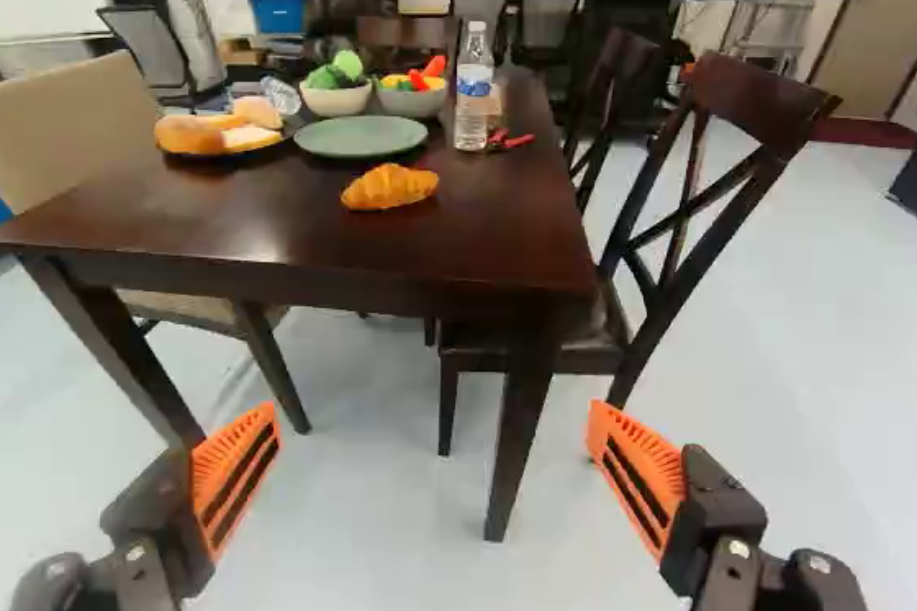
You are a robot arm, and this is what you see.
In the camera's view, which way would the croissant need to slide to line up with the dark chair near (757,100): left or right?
Right.
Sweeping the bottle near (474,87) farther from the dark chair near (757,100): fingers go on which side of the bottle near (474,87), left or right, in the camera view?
Right.
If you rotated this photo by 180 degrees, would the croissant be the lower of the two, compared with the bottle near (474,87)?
No.
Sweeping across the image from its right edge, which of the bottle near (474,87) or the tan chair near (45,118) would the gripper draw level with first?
The bottle.
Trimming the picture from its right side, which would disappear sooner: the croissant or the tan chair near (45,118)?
The croissant.
